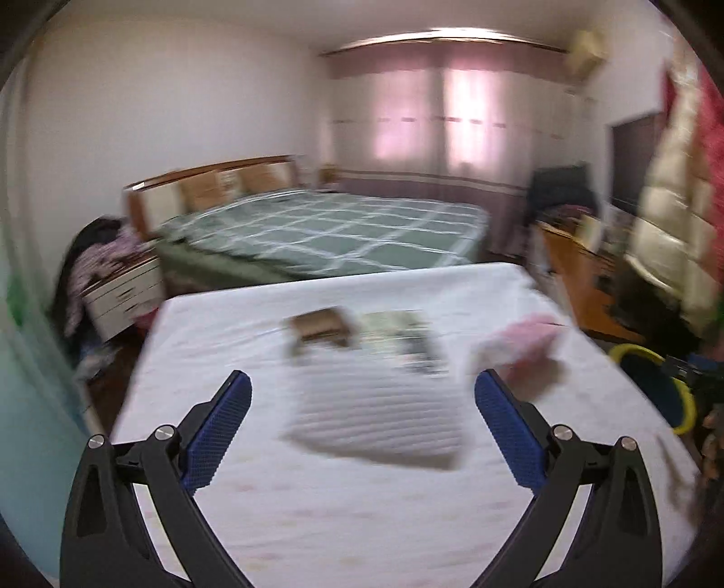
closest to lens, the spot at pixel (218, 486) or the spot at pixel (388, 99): The spot at pixel (218, 486).
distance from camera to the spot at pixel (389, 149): 2.95 m.
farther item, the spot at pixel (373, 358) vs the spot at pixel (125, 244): The spot at pixel (125, 244).
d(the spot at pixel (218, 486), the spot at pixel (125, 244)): 1.95 m.
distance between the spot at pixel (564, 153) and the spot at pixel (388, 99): 2.08 m.
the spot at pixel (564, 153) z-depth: 2.03 m.
